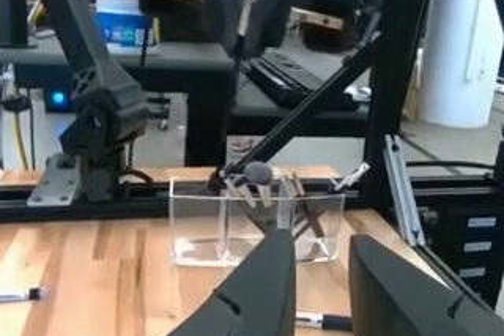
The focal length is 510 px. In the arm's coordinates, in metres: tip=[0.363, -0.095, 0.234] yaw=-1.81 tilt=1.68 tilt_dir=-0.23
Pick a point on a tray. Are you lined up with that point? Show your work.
Tray: pixel (248, 227)
Spot straight below the gripper: below the image
Gap right in the image ≈ -0.034 m
Gap up in the image ≈ 0.412 m
Image right, in the arm's axes = (cos(yaw), sin(yaw)) = (cos(-1.81), sin(-1.81)) = (-0.237, -0.972)
Image up, in the arm's axes = (-sin(yaw), cos(yaw)) = (0.972, -0.237)
Move = gap right · image right + gap up · image up = -0.034 · (-0.237, -0.972) + 0.412 · (0.972, -0.237) = (0.409, -0.065) m
Goal = tip + move = (0.363, -0.095) + (0.409, -0.065) = (0.772, -0.160) m
Distance to move = √(0.409² + (-0.065)²) = 0.414 m
Lined up (within 0.02 m)? 0.414 ≥ 0.02, so no
